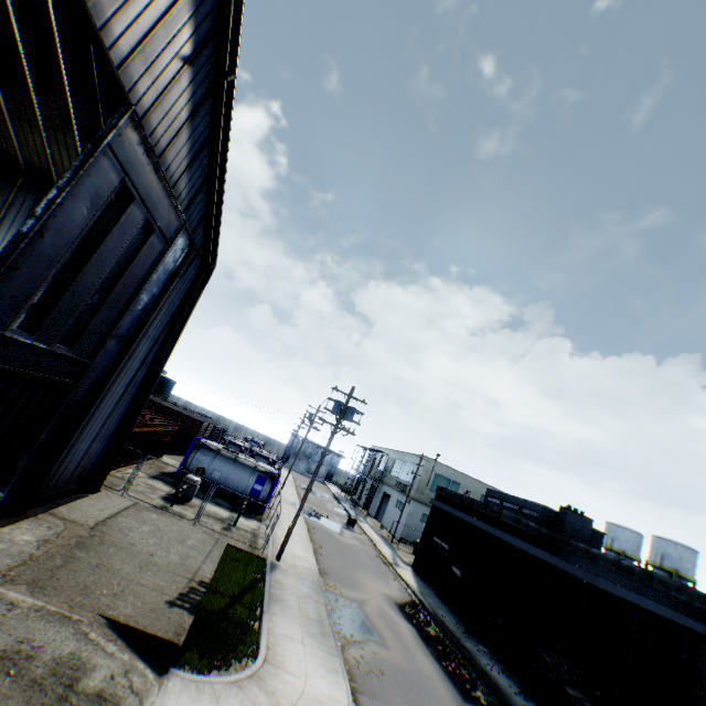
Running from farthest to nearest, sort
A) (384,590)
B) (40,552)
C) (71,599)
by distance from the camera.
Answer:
(384,590), (40,552), (71,599)

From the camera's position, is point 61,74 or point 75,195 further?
point 61,74

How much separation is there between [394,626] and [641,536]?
46749 millimetres

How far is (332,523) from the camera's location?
115 feet

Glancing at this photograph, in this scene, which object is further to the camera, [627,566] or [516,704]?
[627,566]

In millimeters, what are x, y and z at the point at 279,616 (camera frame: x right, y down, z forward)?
(-2702, 9689, 13000)

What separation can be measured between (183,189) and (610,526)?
200ft

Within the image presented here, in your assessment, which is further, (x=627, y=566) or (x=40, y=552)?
(x=627, y=566)

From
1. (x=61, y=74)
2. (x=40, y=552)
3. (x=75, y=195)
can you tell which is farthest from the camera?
(x=61, y=74)

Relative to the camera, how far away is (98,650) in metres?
7.59

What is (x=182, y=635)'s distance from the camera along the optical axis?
8.93 metres

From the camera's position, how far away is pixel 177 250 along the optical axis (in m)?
12.8

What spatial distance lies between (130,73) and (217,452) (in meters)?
23.5

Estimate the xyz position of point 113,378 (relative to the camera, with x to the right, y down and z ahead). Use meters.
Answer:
(-8.67, 0.94, 12.75)

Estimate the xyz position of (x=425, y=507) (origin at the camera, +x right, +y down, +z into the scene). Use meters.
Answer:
(8.44, 18.11, 41.25)

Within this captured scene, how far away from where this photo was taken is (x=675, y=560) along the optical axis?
39562 millimetres

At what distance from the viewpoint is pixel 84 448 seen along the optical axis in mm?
13102

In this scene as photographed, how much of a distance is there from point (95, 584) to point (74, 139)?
15319 millimetres

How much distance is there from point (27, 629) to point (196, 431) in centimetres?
2916

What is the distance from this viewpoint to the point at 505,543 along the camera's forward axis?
22.0 metres

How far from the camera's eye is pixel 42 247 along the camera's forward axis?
285 inches

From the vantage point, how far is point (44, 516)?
11516 millimetres

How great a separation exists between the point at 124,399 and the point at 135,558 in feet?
19.8
